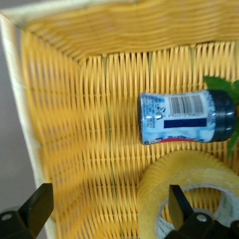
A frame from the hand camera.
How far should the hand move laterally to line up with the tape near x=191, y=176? 65 millimeters right, approximately.
